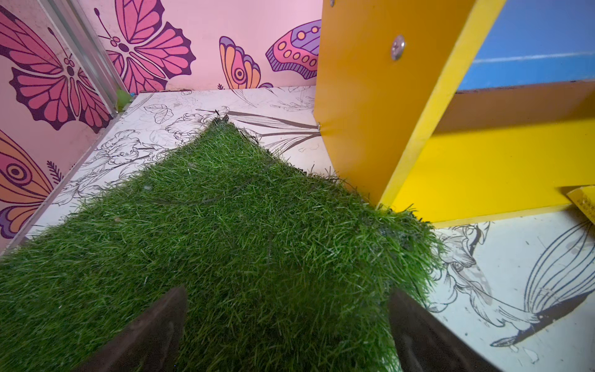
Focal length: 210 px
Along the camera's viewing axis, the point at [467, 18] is 0.076 meters out.
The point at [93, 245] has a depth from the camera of 0.171 meters.
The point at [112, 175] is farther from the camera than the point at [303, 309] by 0.116 meters.
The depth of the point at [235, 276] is 0.151 meters.
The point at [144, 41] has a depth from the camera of 0.356 meters.
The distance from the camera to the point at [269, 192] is 0.198 meters.
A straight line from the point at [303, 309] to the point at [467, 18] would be 0.154 meters long.
